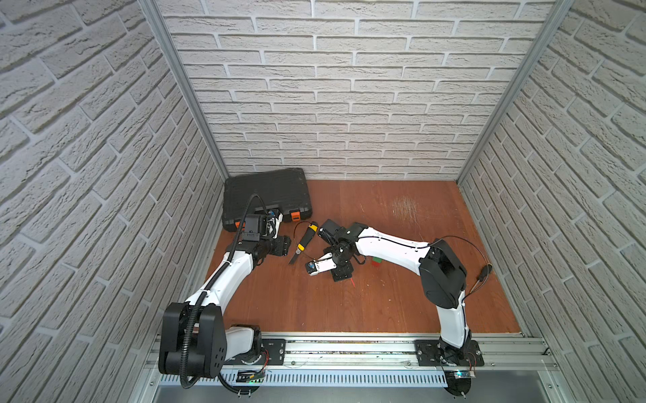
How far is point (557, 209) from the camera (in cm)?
72.8
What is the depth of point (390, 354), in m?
0.768
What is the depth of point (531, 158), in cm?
82.4
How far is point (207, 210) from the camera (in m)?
1.095
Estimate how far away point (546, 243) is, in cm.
76.6
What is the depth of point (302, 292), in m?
0.879
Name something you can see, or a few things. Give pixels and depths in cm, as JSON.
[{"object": "black handled screwdriver", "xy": [488, 267], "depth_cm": 91.0}]
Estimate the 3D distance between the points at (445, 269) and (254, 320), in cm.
64.0
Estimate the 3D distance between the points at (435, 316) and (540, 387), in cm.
32.4
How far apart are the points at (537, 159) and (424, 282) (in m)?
0.639
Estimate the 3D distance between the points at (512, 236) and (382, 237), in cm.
63.2
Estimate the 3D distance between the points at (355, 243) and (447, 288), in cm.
22.9
